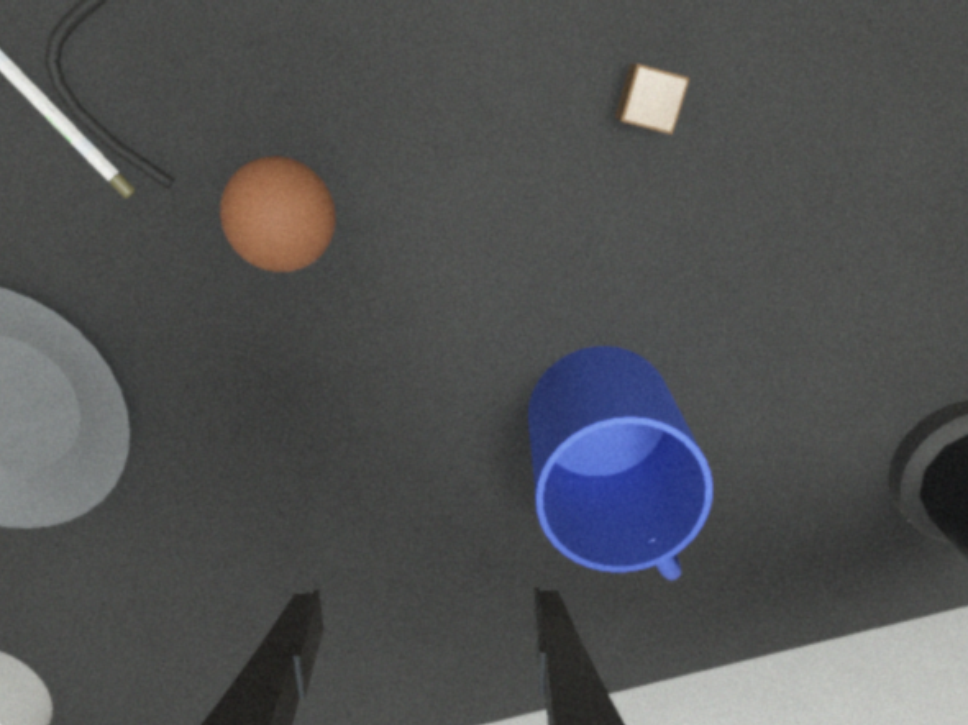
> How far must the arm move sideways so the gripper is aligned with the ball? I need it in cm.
Roughly 8.9 centimetres left for the ball.
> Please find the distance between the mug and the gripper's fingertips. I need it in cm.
About 39.5 centimetres straight-line.
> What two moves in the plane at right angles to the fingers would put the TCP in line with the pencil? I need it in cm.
Move 21.5 centimetres left and 4.9 centimetres up to align with the pencil.
